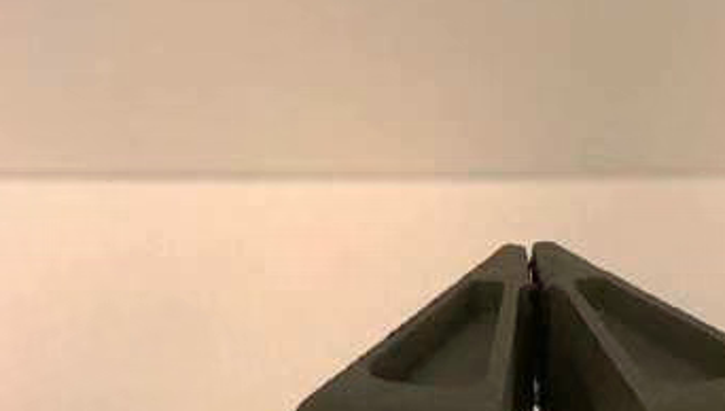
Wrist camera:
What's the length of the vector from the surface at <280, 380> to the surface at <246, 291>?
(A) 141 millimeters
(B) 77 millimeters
B
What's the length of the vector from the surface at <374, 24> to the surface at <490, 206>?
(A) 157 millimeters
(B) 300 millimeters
A
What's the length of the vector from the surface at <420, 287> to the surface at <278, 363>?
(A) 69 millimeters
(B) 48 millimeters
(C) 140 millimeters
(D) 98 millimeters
D
